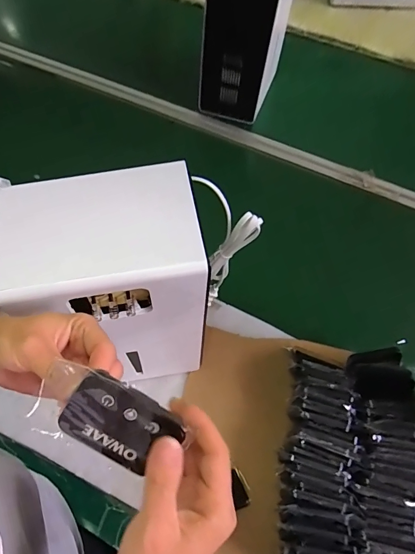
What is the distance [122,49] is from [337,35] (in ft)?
2.742

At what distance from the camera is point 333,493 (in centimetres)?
52.1

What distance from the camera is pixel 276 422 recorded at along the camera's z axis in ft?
2.077

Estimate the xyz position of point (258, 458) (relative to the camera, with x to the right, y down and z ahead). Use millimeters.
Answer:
(81, 298, 598)

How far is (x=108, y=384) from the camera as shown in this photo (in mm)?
251

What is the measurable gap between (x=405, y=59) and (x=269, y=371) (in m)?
0.973

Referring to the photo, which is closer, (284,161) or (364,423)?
(364,423)

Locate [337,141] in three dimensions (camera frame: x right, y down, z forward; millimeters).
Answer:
(416, -426, 1380)

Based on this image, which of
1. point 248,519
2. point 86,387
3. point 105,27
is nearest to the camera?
point 86,387

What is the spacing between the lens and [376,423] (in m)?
0.576

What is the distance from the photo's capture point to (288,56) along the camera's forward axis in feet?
3.991

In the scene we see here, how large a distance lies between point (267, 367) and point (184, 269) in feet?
1.223

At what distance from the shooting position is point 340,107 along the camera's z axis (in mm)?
1316

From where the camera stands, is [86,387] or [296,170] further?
[296,170]

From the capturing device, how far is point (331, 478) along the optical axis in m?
0.532

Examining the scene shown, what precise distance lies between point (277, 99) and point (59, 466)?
1.217m

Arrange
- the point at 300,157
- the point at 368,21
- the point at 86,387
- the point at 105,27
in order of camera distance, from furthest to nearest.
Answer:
the point at 105,27
the point at 368,21
the point at 300,157
the point at 86,387

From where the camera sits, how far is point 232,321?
0.712 metres

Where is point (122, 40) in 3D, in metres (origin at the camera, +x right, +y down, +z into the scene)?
(-0.338, -0.887, 1.572)

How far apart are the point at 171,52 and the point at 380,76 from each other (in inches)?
28.26

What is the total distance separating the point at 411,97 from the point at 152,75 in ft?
3.052

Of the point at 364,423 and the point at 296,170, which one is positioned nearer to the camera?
the point at 364,423

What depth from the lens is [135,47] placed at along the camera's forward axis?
157.9cm
